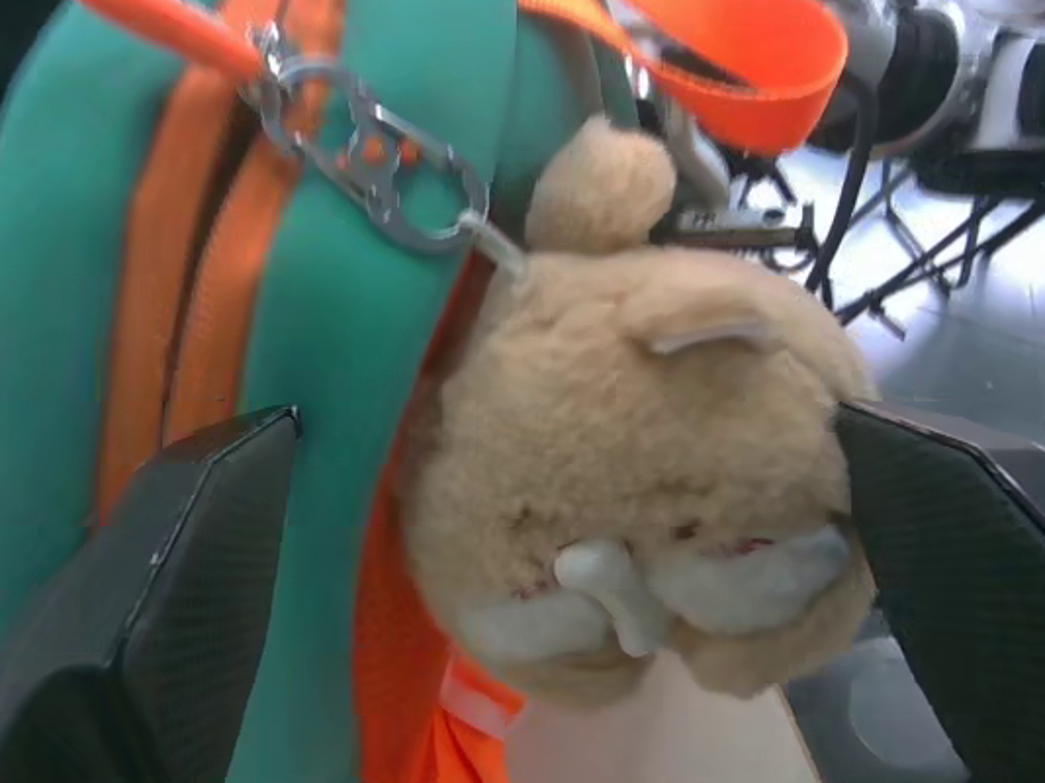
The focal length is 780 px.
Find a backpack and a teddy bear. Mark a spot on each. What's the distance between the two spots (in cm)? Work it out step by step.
Backpack: at (177, 267), depth ~ 10.2 cm
Teddy bear: at (625, 482), depth ~ 10.0 cm
Offset across the image ~ 6.5 cm
Depth offset = 10.2 - 10.0 = 0.2 cm
Distance = sqrt(offset across the image**2 + depth offset**2) = sqrt(6.5**2 + 0.2**2) = 6.5 cm
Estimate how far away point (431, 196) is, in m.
0.103
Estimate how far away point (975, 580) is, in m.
0.072
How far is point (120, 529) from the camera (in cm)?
6.6
